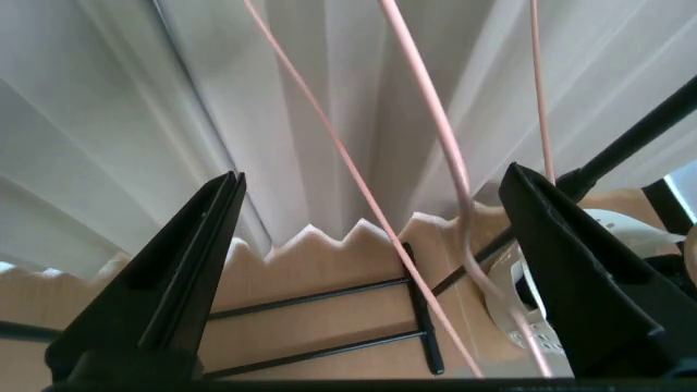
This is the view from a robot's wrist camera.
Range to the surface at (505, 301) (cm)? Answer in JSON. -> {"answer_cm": 99.7}
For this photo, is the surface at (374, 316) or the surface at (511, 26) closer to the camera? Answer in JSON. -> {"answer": "surface at (511, 26)"}
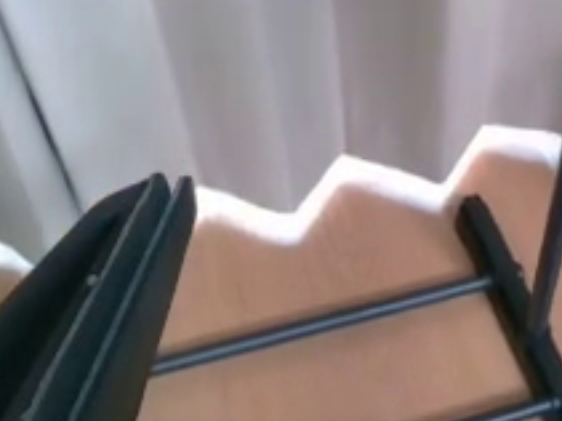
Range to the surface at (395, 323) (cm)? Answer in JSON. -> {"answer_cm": 97.2}
